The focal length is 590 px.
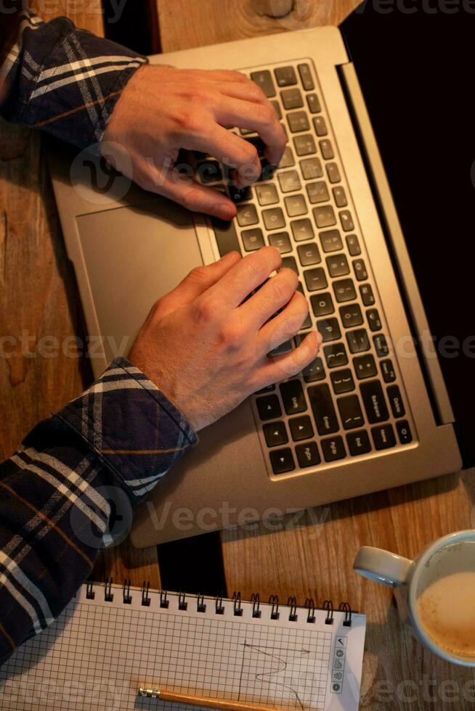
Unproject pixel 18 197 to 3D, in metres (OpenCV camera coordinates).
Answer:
(-0.23, -0.16, 0.61)

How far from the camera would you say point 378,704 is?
22.6 inches

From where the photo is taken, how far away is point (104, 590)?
56 centimetres

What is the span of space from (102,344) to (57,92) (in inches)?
9.8

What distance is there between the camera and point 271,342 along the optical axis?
544 millimetres

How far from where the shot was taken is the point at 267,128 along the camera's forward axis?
556mm

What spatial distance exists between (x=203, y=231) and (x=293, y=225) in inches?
3.5

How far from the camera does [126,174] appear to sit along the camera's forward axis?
1.93 feet

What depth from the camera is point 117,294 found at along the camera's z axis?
57cm

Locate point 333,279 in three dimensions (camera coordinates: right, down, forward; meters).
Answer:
(0.09, -0.07, 0.58)

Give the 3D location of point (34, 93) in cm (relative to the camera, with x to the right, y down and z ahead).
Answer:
(-20, -25, 56)

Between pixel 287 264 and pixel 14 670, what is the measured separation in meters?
0.46

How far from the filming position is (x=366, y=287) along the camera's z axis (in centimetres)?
58

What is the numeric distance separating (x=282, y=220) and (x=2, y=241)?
0.95 ft

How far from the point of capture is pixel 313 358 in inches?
21.3

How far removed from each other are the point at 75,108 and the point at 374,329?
36 cm

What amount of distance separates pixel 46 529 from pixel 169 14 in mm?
546

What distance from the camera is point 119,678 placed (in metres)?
0.55
